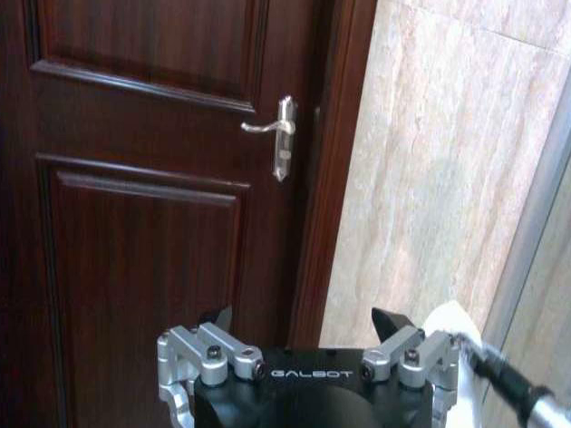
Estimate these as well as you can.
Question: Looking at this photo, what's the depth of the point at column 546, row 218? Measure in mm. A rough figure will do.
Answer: Roughly 750 mm.

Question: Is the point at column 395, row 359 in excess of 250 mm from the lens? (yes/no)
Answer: No.

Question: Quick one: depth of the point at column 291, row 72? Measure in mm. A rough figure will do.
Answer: Roughly 717 mm.

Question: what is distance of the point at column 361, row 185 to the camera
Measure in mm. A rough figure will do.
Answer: Roughly 713 mm.

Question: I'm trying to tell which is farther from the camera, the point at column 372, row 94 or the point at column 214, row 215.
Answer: The point at column 214, row 215.

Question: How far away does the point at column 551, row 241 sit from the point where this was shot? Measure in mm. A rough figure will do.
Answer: Roughly 804 mm.

